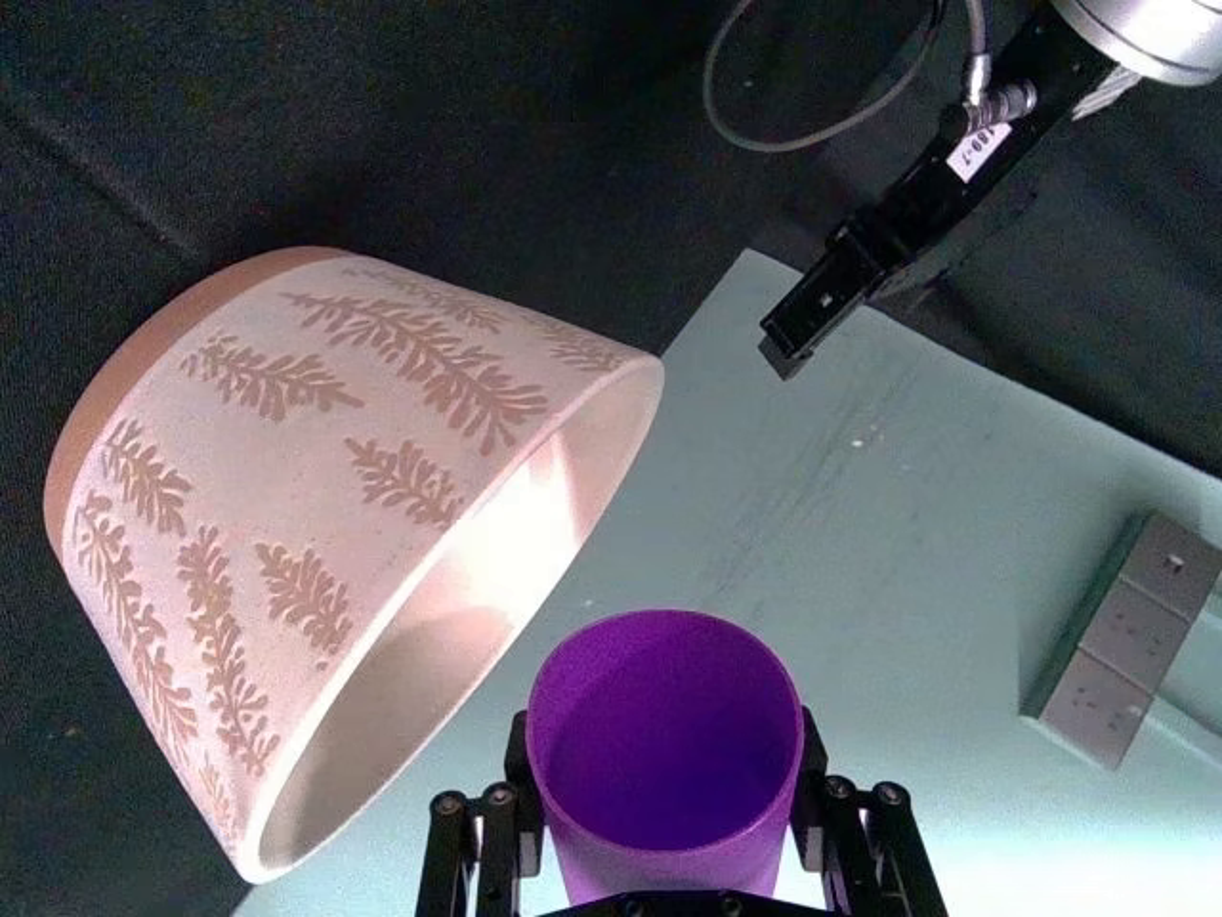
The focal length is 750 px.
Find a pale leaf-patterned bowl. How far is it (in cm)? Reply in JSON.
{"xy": [325, 503], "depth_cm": 11.2}
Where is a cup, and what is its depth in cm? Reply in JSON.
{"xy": [665, 749], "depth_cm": 16.7}
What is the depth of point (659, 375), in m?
0.167
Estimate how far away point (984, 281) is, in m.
0.776
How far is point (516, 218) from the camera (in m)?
0.236
